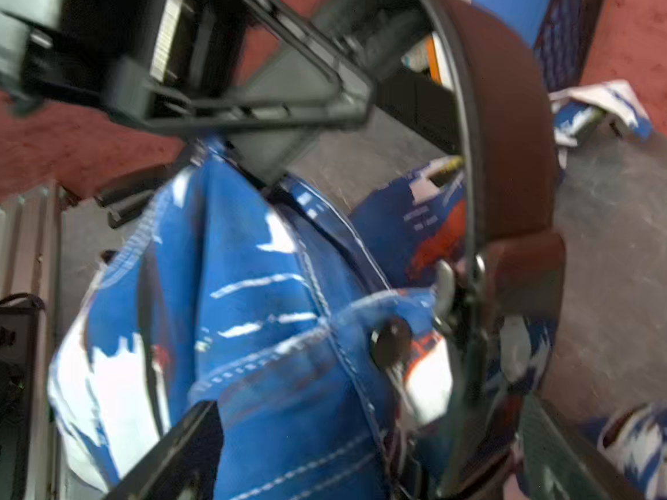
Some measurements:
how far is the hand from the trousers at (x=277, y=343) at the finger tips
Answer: 1.6 inches.
